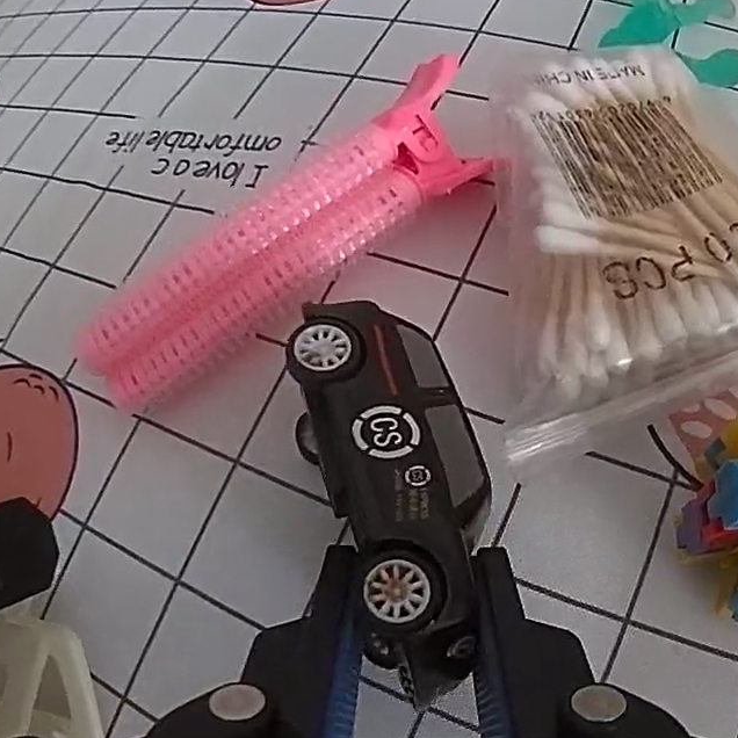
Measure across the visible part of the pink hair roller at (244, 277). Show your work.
True span ≈ 9.2 cm
Opposite edges: (105, 383), (441, 129)
Span in pixels = √((441 − 105)² + (383 − 129)²) = 421 px
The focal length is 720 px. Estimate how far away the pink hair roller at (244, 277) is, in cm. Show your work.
Distance from the camera = focal length × true span / span in pixels = 720 × 9.2 / 421 = 15.7 cm
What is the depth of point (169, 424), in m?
0.160
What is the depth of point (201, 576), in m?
0.143
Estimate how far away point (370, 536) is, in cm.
10.8
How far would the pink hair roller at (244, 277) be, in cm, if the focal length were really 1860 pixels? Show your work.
Distance from the camera = focal length × true span / span in pixels = 1860 × 9.2 / 421 = 40.6 cm
